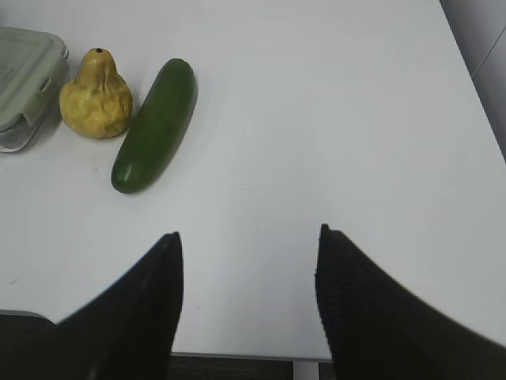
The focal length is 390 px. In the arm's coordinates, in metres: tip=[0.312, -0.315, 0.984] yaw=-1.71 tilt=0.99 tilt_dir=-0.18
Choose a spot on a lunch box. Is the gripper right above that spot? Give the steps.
Lunch box: pixel (24, 74)
Going straight down, the gripper lands at: (229, 358)
Offset right in the image ≈ -0.204 m
Offset up in the image ≈ 0.249 m
Image right, in the arm's axes = (cos(yaw), sin(yaw)) = (cos(-1.71), sin(-1.71)) = (-0.139, -0.990)
Image up, in the arm's axes = (-sin(yaw), cos(yaw)) = (0.990, -0.139)
Move = offset right * image right + offset up * image up = -0.204 * (-0.139, -0.990) + 0.249 * (0.990, -0.139) = (0.275, 0.167) m
New position = tip + move = (0.312, -0.315) + (0.275, 0.167) = (0.587, -0.148) m
Length of the move = sqrt(0.275^2 + 0.167^2) = 0.322 m
Lined up (within 0.02 m)? 0.322 >= 0.02, so no
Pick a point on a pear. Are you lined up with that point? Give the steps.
Pear: pixel (95, 95)
Going straight down, the gripper lands at: (229, 358)
Offset right in the image ≈ -0.133 m
Offset up in the image ≈ 0.226 m
Image right, in the arm's axes = (cos(yaw), sin(yaw)) = (cos(-1.71), sin(-1.71)) = (-0.139, -0.990)
Image up, in the arm's axes = (-sin(yaw), cos(yaw)) = (0.990, -0.139)
Move = offset right * image right + offset up * image up = -0.133 * (-0.139, -0.990) + 0.226 * (0.990, -0.139) = (0.242, 0.100) m
New position = tip + move = (0.312, -0.315) + (0.242, 0.100) = (0.554, -0.215) m
Length of the move = sqrt(0.242^2 + 0.100^2) = 0.262 m
Lined up (within 0.02 m)? 0.262 >= 0.02, so no
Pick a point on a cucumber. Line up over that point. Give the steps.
Cucumber: pixel (154, 125)
Going straight down, the gripper lands at: (229, 358)
Offset right in the image ≈ -0.077 m
Offset up in the image ≈ 0.206 m
Image right, in the arm's axes = (cos(yaw), sin(yaw)) = (cos(-1.71), sin(-1.71)) = (-0.139, -0.990)
Image up, in the arm's axes = (-sin(yaw), cos(yaw)) = (0.990, -0.139)
Move = offset right * image right + offset up * image up = -0.077 * (-0.139, -0.990) + 0.206 * (0.990, -0.139) = (0.215, 0.048) m
New position = tip + move = (0.312, -0.315) + (0.215, 0.048) = (0.527, -0.267) m
Length of the move = sqrt(0.215^2 + 0.048^2) = 0.220 m
Already lined up (within 0.02 m)? 0.220 >= 0.02, so no
